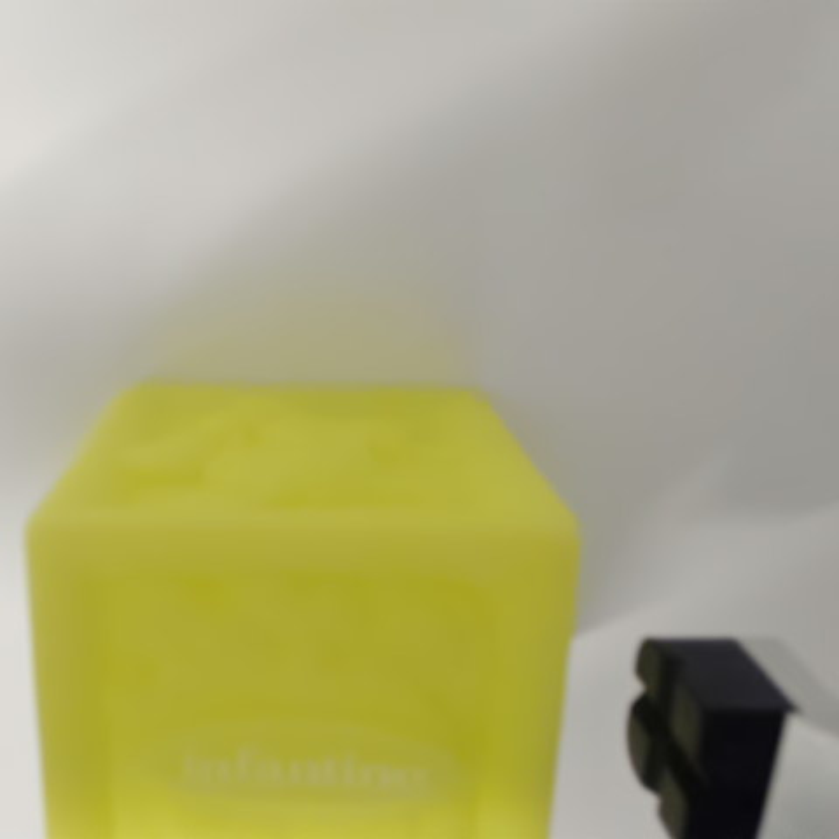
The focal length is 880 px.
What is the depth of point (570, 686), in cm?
15.3
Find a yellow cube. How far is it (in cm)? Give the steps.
Position in the image: (305, 589)
Endpoints: (34, 611), (572, 611)
Size in the image = 572 − 34 = 538 px
Real size ≈ 5.6 cm
Distance from the camera = focal length × real size / size in the image = 880 × 5.6 / 538 = 9.2 cm
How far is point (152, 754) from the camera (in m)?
0.096
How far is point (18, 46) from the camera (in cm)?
12.4
